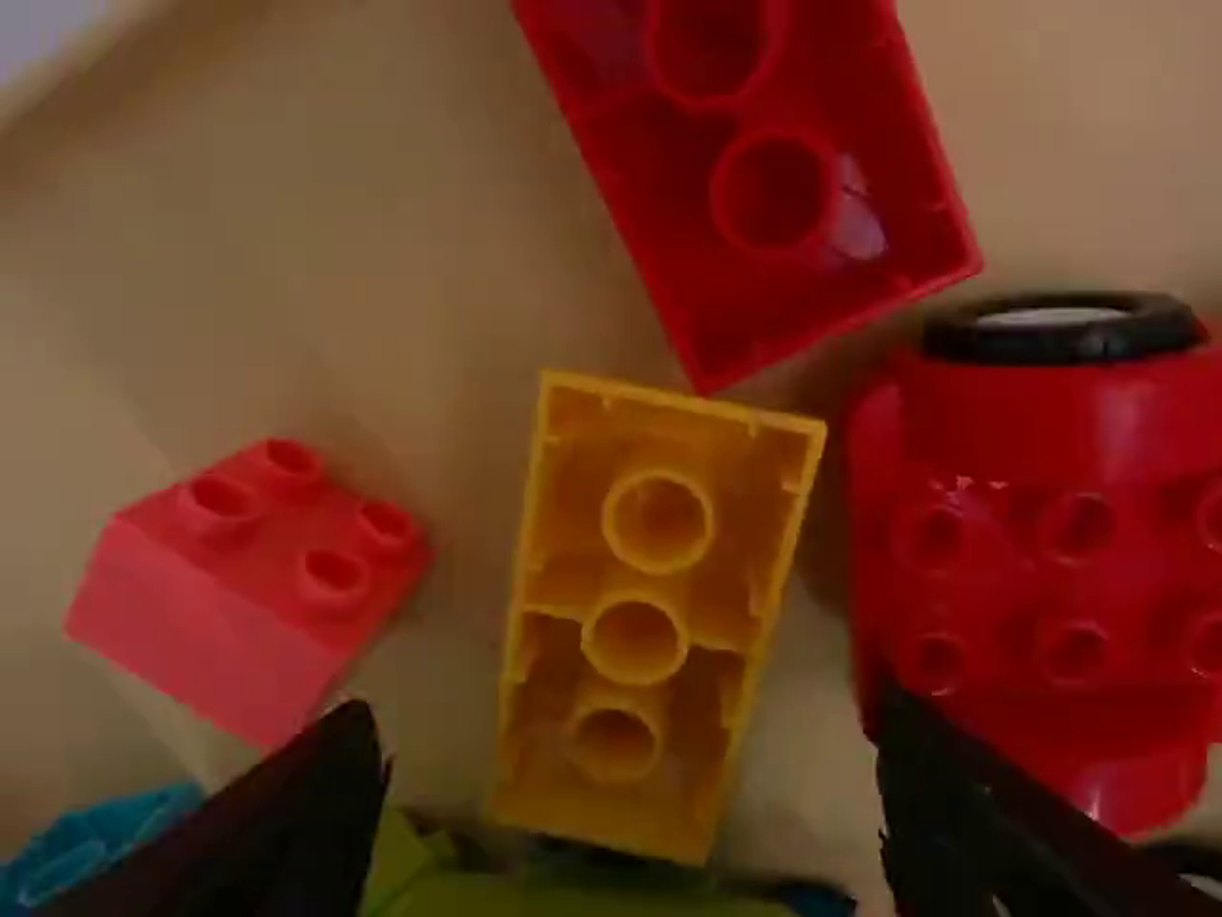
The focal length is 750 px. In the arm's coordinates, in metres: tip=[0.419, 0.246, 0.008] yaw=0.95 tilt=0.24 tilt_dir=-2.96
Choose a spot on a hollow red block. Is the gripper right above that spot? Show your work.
Hollow red block: pixel (774, 182)
Where the gripper would land: (632, 731)
Gap right in the picture ≈ 0.016 m
Gap up in the picture ≈ 0.065 m
Picture right, in the arm's axes = (cos(yaw), sin(yaw)) = (cos(0.95), sin(0.95)) = (0.582, 0.813)
Picture up, in the arm's axes = (-sin(yaw), cos(yaw)) = (-0.813, 0.582)
Move = gap right × picture right + gap up × picture up = 0.016 × (0.582, 0.813) + 0.065 × (-0.813, 0.582) = (-0.044, 0.051) m
Target = tip + move = (0.419, 0.246) + (-0.044, 0.051) = (0.375, 0.297) m
Distance to move = √((-0.044)² + 0.051²) = 0.067 m
Lined up (within 0.02 m)? 0.067 ≥ 0.02, so no
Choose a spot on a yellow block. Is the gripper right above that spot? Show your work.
Yellow block: pixel (659, 526)
Where the gripper would land: (632, 731)
Gap right in the picture ≈ 0.003 m
Gap up in the picture ≈ 0.027 m
Picture right, in the arm's axes = (cos(yaw), sin(yaw)) = (cos(0.95), sin(0.95)) = (0.582, 0.813)
Picture up, in the arm's axes = (-sin(yaw), cos(yaw)) = (-0.813, 0.582)
Move = gap right × picture right + gap up × picture up = 0.003 × (0.582, 0.813) + 0.027 × (-0.813, 0.582) = (-0.020, 0.018) m
Target = tip + move = (0.419, 0.246) + (-0.020, 0.018) = (0.399, 0.264) m
Distance to move = √((-0.020)² + 0.018²) = 0.027 m
Lined up (within 0.02 m)? 0.027 ≥ 0.02, so no
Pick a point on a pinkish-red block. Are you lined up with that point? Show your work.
Pinkish-red block: pixel (251, 583)
Where the gripper would land: (632, 731)
Gap right in the picture ≈ -0.044 m
Gap up in the picture ≈ 0.022 m
Picture right, in the arm's axes = (cos(yaw), sin(yaw)) = (cos(0.95), sin(0.95)) = (0.582, 0.813)
Picture up, in the arm's axes = (-sin(yaw), cos(yaw)) = (-0.813, 0.582)
Move = gap right × picture right + gap up × picture up = -0.044 × (0.582, 0.813) + 0.022 × (-0.813, 0.582) = (-0.043, -0.023) m
Target = tip + move = (0.419, 0.246) + (-0.043, -0.023) = (0.376, 0.223) m
Distance to move = √((-0.043)² + (-0.023)²) = 0.049 m
Lined up (within 0.02 m)? 0.049 ≥ 0.02, so no
